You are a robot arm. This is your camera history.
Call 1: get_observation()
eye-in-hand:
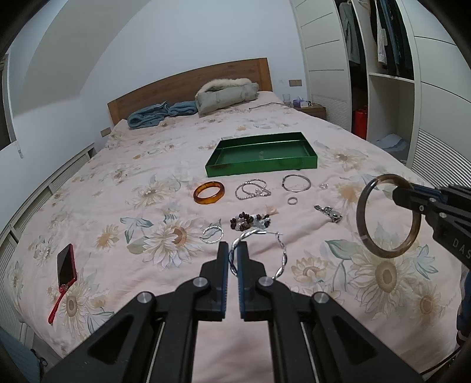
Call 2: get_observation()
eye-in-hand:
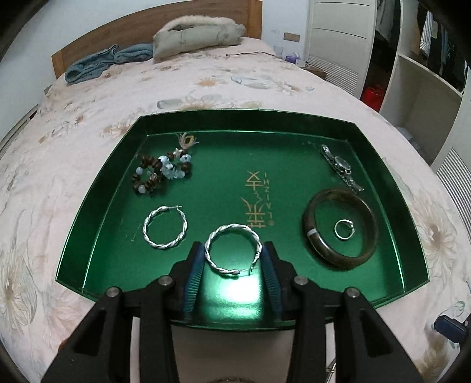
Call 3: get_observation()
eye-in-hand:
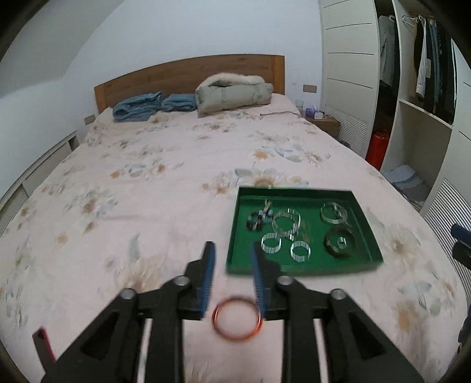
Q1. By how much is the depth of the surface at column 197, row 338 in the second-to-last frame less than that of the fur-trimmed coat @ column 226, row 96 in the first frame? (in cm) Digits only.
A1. 121.9

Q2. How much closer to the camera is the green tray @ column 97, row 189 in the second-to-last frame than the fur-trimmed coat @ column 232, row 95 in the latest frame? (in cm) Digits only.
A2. 92.4

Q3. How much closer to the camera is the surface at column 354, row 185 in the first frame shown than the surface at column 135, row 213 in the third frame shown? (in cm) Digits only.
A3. 8.0

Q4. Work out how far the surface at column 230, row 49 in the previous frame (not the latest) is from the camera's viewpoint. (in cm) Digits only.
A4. 76.2

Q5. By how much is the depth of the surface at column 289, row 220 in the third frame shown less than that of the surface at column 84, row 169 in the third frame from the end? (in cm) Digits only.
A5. 61.3

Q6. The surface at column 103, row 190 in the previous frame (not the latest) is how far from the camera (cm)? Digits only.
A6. 14.4

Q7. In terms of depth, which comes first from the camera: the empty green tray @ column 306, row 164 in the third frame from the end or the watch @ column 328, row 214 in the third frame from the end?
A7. watch

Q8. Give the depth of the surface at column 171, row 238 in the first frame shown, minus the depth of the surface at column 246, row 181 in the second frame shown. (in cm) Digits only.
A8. 15.4

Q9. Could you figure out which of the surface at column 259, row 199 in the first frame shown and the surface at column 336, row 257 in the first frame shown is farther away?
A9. surface at column 259, row 199 in the first frame shown

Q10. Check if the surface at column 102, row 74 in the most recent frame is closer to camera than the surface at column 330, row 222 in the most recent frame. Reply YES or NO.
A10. NO

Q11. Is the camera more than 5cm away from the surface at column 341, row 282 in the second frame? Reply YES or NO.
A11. YES

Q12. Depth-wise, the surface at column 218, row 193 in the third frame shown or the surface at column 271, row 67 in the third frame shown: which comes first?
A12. surface at column 218, row 193 in the third frame shown

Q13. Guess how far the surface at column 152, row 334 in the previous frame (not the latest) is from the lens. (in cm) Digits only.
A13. 4.5

